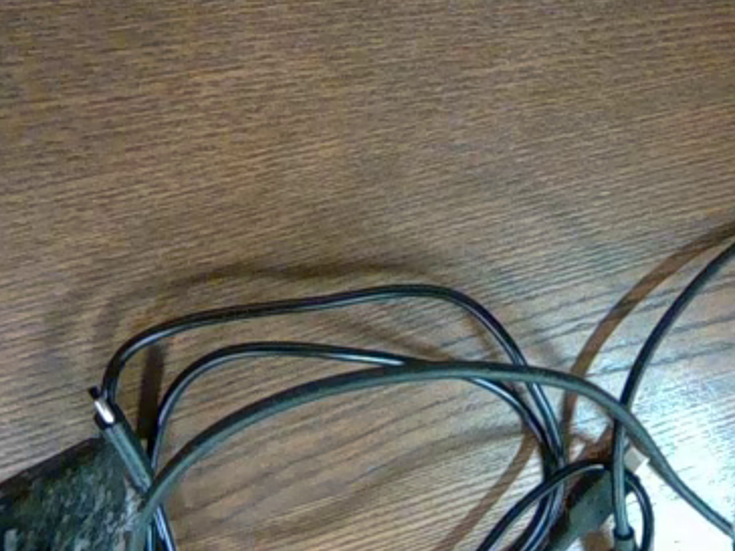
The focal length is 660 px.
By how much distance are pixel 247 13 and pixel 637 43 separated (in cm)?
10.7

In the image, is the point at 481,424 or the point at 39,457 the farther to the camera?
the point at 481,424

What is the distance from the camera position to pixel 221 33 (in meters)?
0.16

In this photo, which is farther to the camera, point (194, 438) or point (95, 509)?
point (194, 438)

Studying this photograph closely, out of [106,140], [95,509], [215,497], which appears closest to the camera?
[95,509]

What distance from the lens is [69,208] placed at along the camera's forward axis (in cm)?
16.1

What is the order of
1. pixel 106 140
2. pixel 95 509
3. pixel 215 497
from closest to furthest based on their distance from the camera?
1. pixel 95 509
2. pixel 106 140
3. pixel 215 497

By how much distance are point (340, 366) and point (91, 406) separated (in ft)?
0.20

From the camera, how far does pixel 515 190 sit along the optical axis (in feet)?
0.59

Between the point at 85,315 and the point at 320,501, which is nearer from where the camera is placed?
the point at 85,315

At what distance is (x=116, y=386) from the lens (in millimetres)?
172

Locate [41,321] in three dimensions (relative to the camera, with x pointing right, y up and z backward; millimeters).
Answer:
(-76, -11, -166)

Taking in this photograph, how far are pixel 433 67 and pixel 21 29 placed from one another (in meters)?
0.09

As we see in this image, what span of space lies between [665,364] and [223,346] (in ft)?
0.45

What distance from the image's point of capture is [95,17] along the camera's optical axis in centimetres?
15.3

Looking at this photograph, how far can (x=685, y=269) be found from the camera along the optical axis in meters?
0.20

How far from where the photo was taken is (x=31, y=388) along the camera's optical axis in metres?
0.17

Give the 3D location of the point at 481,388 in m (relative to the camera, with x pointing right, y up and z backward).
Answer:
(0.034, -0.033, -0.192)

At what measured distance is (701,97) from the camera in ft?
0.61

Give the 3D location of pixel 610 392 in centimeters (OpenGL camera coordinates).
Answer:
(7.7, -3.7, -20.1)

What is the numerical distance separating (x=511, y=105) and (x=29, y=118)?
0.384 feet

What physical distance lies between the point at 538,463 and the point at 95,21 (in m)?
0.17

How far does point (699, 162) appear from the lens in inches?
7.46
